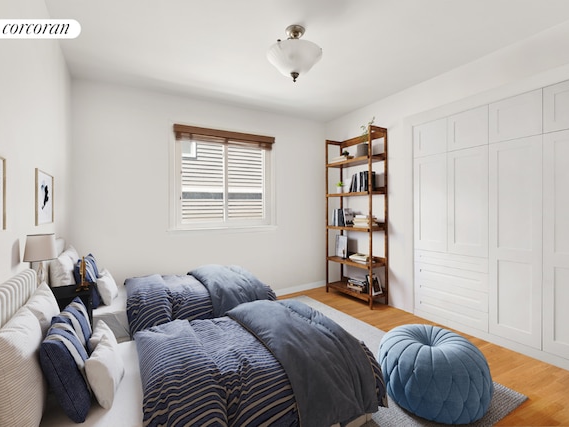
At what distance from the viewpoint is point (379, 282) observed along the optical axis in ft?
13.3

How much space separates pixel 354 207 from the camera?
14.8 ft

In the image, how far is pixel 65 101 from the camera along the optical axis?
9.85ft

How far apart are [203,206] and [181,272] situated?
894 mm

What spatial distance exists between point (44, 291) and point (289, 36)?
249 cm

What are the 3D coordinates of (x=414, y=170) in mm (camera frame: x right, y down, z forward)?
(1560, -515, 3574)

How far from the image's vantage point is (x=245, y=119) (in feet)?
14.1

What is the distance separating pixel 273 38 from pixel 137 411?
2731mm

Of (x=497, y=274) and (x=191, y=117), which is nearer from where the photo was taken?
(x=497, y=274)

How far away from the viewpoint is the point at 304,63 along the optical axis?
7.82 feet

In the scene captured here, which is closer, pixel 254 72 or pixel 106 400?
pixel 106 400

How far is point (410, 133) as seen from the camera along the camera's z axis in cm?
359

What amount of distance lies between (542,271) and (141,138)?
14.0 feet

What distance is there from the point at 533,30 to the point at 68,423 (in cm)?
393

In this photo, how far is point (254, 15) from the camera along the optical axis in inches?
89.5

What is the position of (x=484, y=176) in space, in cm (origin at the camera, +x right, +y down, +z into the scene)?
(194, -36, 287)

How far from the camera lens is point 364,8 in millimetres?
2189

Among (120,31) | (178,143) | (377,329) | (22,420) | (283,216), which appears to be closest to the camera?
(22,420)

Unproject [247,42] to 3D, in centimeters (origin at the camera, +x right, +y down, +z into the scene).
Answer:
(-32, -149, 264)

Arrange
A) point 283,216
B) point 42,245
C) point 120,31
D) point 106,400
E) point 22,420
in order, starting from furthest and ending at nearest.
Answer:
point 283,216, point 120,31, point 42,245, point 106,400, point 22,420

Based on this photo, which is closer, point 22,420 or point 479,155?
point 22,420

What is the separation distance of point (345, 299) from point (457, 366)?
2.49 m

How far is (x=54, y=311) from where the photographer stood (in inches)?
64.0
